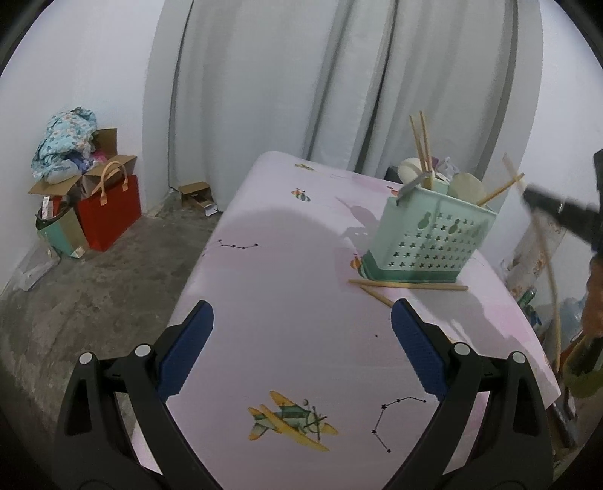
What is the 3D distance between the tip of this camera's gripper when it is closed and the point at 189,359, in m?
0.072

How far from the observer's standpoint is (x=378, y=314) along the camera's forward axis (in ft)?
0.833

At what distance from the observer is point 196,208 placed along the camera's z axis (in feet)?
3.992

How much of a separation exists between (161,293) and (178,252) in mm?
240

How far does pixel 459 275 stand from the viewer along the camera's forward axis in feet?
1.186

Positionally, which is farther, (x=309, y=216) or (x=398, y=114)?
(x=398, y=114)

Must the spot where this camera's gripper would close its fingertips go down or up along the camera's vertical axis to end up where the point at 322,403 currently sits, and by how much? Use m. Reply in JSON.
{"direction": "down", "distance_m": 0.102}

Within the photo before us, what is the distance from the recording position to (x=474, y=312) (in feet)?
0.926

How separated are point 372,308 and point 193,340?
0.224 m

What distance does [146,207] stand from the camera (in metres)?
1.043

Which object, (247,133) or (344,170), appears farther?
(247,133)

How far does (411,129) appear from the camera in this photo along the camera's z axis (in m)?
1.211

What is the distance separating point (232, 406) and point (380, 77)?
132.9cm

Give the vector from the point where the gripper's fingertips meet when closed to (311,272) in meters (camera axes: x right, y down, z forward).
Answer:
(0.011, 0.007, 0.160)

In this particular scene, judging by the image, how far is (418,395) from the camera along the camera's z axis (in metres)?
0.170

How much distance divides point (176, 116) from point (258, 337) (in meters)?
1.322

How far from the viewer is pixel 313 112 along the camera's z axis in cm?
102.6

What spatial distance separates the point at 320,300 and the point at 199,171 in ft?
4.096

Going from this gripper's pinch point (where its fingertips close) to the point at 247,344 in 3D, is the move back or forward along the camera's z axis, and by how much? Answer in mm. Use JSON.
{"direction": "forward", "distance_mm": 60}

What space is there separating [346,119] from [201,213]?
91.0cm

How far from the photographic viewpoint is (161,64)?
71.6 centimetres

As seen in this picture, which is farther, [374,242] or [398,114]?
[398,114]

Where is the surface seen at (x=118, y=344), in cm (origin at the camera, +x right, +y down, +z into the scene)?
(-57.7, 32.7, 49.4)

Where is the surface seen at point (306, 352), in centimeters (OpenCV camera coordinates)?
(0.3, 10.5, 19.7)

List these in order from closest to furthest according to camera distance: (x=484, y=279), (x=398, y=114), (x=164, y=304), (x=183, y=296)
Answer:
(x=183, y=296) → (x=484, y=279) → (x=164, y=304) → (x=398, y=114)

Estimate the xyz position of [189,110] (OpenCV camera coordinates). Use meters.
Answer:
(-0.624, -0.713, 1.015)

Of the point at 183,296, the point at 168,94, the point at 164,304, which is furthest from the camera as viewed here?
the point at 168,94
